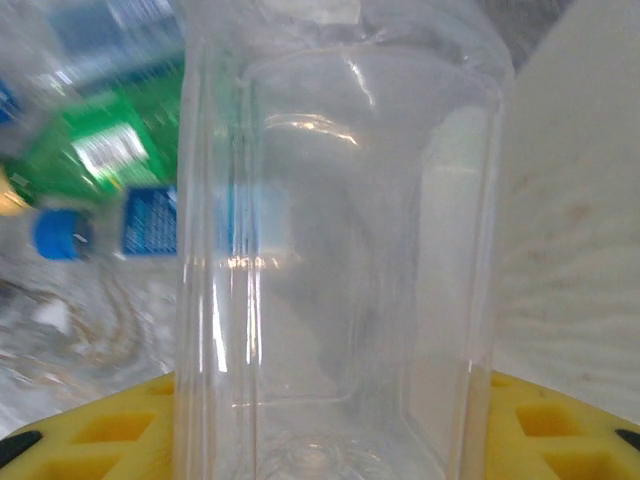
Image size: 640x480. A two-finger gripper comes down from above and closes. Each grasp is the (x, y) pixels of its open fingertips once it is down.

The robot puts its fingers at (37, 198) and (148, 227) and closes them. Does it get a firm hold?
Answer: No

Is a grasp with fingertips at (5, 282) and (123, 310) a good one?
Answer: No

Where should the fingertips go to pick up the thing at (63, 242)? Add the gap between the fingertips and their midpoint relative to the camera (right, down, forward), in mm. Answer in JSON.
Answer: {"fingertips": [[28, 249], [136, 242]], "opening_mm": 64, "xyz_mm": [-149, 4, 242]}

